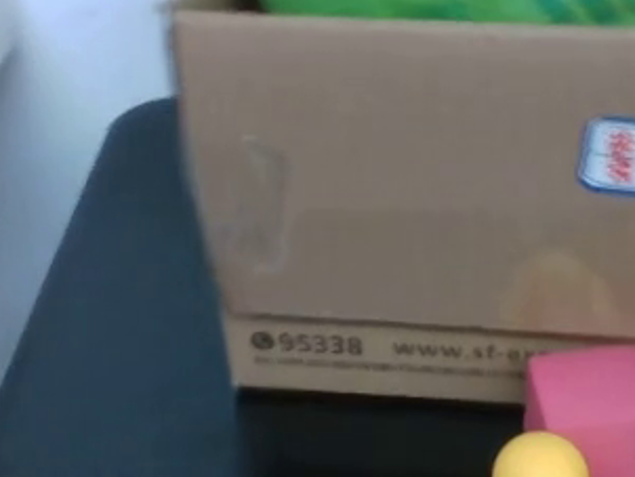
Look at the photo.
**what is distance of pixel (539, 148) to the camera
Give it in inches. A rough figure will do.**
About 14 inches from the camera.

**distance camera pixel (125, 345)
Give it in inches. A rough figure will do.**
That's 19 inches.

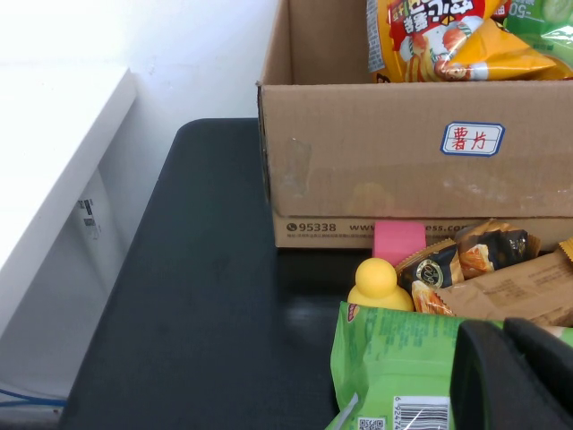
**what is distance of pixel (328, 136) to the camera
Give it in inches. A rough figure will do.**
About 14 inches from the camera.

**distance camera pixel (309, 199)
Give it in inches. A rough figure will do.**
That's 16 inches.

